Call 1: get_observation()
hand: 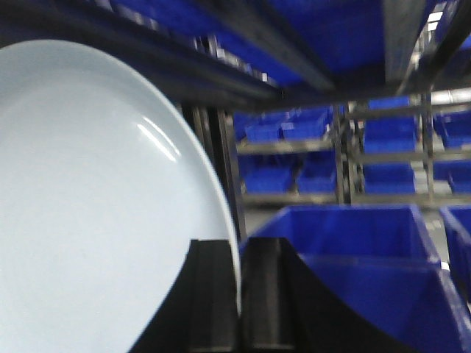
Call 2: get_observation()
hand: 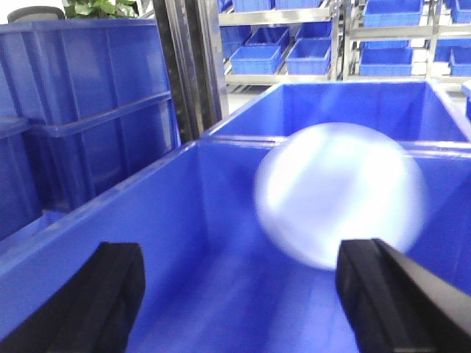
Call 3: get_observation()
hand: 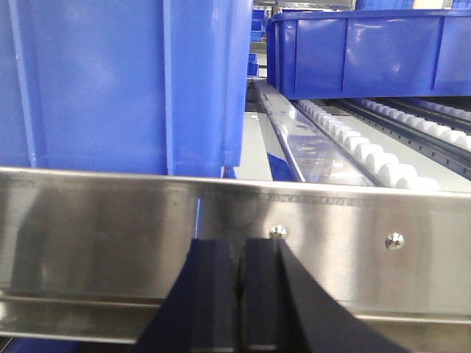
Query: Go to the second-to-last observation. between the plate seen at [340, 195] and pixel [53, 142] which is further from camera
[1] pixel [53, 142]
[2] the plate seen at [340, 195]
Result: [1] pixel [53, 142]
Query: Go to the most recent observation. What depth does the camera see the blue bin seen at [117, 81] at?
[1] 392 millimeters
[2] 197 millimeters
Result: [2] 197 millimeters
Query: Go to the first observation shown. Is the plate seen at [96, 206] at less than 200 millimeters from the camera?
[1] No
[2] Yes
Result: [2] Yes
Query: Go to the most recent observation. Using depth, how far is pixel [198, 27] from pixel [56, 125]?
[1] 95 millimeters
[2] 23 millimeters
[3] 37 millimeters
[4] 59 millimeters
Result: [1] 95 millimeters
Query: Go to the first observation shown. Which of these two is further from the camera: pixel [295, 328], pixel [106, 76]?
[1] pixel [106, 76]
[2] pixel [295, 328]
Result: [1] pixel [106, 76]
